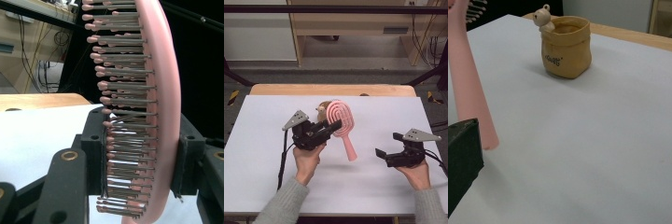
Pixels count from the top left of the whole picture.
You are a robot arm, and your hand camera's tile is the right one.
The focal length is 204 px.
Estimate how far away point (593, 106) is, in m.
0.28
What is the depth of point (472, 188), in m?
0.21
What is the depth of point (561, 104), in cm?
28.9
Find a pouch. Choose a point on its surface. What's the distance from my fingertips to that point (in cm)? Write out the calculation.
Where the fingertips would meet: at (576, 123), depth ≈ 11.2 cm
Pouch: at (567, 46), depth ≈ 29.6 cm
Ahead = object depth − fingertip depth = 29.6 − 11.2 = 18.4 cm
Right of the fingertips ≈ 0.2 cm
Down from the fingertips ≈ -10.2 cm
Total distance = √(ahead² + right² + down²) = √(18.4² + 0.2² + (-10.2)²) = 21.0 cm
